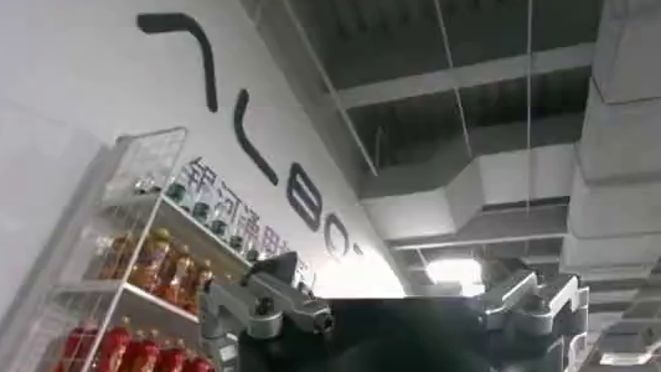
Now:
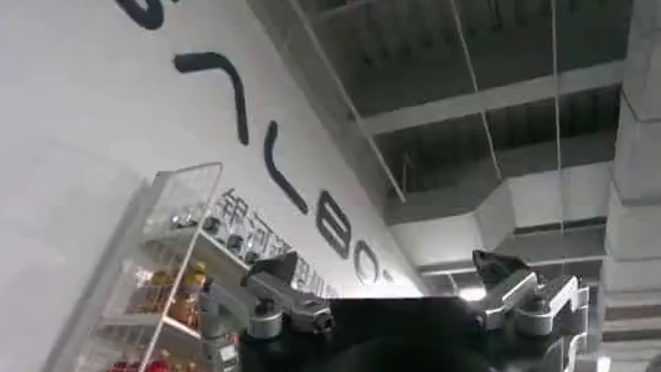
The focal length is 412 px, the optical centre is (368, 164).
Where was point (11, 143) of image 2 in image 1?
out of view
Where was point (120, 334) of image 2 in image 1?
[77, 300]
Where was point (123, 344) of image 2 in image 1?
[80, 310]
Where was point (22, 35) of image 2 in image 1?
out of view
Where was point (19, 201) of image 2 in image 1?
out of view
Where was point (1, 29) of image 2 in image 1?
out of view
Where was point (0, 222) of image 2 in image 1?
out of view
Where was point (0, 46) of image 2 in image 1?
out of view
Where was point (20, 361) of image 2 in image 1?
out of view
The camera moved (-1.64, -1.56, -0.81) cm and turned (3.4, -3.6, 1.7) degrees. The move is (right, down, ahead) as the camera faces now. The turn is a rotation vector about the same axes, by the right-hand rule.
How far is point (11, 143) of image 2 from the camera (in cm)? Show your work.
Match in image 1: out of view, so can't triangulate
Depth by eye ≈ 112.7 cm
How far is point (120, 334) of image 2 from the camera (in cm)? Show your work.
Match in image 1: (77, 300)
Lens distortion: small
Without the rotation = (77, 300) rotated by (-3.4, 3.6, -1.7) degrees = (113, 330)
Disparity in x = 113 - 120 = -7 px, too small to triangulate
Depth by eye ≈ 122.7 cm
